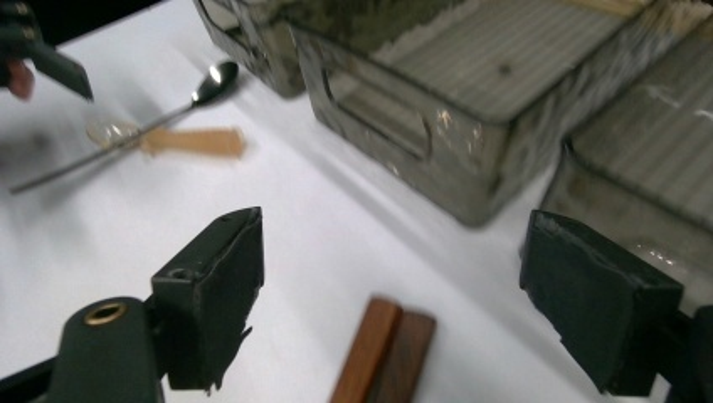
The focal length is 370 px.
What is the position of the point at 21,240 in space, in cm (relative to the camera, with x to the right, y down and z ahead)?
(-22.6, 2.7, 24.5)

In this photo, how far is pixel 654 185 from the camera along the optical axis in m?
0.192

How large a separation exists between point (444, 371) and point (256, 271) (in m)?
0.107

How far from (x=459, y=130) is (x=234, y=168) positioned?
0.537 ft

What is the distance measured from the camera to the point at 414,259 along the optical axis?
0.626 ft

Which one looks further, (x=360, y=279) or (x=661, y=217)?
(x=360, y=279)

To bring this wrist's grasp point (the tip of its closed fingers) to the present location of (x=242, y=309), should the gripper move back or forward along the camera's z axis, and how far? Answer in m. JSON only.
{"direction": "back", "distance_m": 0.028}

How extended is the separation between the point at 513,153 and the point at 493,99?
0.110 m

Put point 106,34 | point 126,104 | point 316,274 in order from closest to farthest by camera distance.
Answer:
point 316,274, point 126,104, point 106,34

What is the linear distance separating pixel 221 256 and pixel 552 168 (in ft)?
0.648

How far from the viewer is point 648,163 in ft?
0.656

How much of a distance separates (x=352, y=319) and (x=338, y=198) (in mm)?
75

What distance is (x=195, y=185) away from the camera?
250mm

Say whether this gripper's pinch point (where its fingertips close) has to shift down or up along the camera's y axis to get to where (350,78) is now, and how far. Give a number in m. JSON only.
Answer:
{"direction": "up", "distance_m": 0.073}

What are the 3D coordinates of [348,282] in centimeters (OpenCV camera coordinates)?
(-0.4, 4.2, 18.9)

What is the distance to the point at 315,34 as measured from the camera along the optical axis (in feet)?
0.649

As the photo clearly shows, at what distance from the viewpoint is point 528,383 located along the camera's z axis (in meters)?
0.150

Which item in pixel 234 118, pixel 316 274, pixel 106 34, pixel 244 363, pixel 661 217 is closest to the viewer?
pixel 661 217

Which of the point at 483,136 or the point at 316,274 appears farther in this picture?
the point at 316,274

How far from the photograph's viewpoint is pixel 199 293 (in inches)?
2.49

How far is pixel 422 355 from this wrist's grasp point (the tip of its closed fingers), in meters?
0.074

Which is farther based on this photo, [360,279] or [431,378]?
[360,279]

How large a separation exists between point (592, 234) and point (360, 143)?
0.167 metres

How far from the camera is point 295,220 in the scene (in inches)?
8.59

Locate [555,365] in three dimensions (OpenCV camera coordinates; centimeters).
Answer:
(8.3, 6.9, 15.2)

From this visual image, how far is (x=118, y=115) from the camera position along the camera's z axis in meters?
0.319

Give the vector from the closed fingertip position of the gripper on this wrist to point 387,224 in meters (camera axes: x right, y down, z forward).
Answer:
(0.009, 0.006, 0.094)
